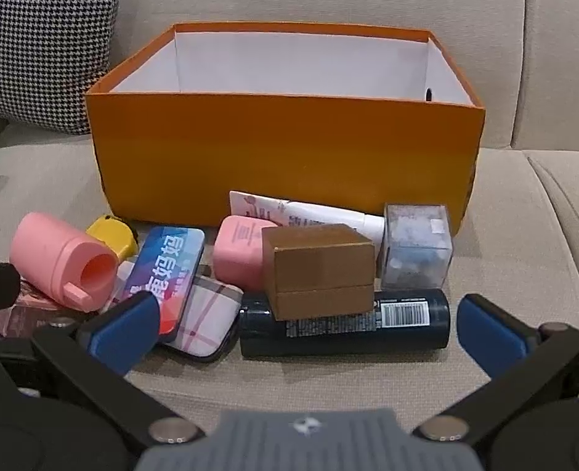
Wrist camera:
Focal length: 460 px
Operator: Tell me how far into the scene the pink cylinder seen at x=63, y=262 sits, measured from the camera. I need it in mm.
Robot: Approx. 270 millimeters
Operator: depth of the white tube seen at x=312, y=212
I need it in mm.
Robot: Approx. 319 millimeters
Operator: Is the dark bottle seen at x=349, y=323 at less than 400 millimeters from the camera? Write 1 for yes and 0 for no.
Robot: 1
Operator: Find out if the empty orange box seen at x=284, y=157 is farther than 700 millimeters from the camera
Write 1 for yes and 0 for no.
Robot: 0
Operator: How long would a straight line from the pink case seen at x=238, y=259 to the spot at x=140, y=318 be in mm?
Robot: Approx. 189 millimeters
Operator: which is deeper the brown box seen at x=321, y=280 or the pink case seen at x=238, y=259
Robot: The pink case
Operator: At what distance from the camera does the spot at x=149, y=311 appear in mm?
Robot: Approx. 125 millimeters
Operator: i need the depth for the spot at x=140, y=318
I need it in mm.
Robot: Approx. 120 millimeters
